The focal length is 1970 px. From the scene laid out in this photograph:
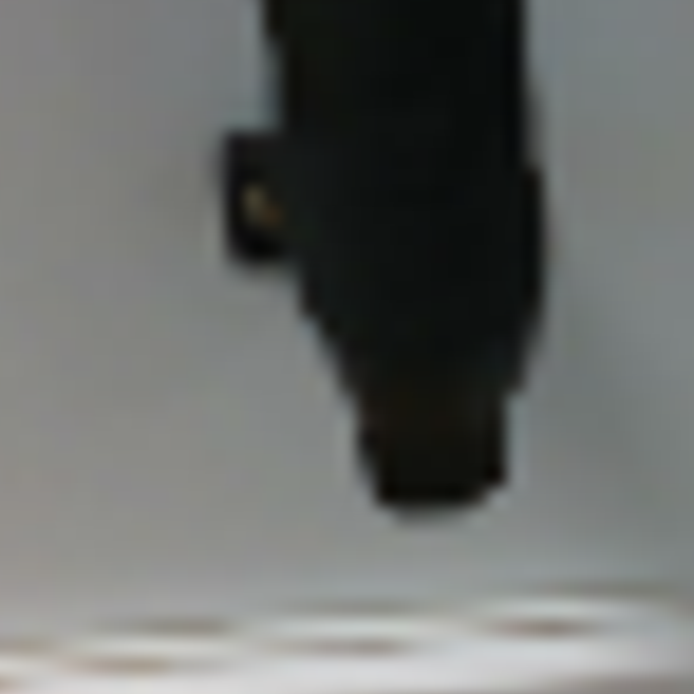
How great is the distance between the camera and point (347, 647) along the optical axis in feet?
1.255

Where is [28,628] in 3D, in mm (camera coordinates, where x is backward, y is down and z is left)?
(-385, 54, 61)

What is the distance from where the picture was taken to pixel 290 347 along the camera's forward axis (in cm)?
34.7

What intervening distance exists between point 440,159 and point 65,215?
0.122 meters

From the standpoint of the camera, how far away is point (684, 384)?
1.159 feet

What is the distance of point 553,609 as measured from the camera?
1.248ft

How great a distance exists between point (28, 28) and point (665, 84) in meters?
0.101

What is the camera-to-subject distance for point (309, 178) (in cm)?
22.6

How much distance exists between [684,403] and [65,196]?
117 mm

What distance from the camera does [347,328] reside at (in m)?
0.237

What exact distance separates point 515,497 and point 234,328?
65mm

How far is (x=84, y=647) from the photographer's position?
386mm

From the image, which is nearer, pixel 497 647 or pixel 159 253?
pixel 159 253

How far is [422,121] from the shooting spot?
217 mm

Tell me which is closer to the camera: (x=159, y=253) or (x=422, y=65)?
(x=422, y=65)

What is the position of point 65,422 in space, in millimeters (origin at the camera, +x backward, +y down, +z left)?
(-356, 13, 50)

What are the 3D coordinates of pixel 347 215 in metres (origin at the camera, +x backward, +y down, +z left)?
(-0.226, -0.015, 0.000)

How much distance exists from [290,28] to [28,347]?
14.4 centimetres

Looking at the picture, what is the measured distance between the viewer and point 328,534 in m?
0.374

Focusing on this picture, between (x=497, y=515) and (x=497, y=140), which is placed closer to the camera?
(x=497, y=140)

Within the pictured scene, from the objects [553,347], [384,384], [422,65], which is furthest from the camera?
[553,347]

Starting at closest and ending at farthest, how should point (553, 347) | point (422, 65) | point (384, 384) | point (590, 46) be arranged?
point (422, 65) → point (384, 384) → point (590, 46) → point (553, 347)

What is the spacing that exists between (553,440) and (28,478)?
9.6 cm
